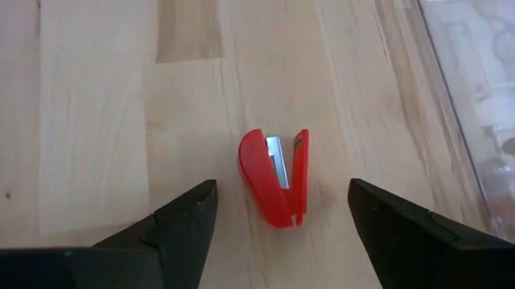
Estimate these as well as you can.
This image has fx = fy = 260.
The left-right offset of the small red stapler remover at (279,199) with respect to the end effector is 0.3 centimetres to the left.
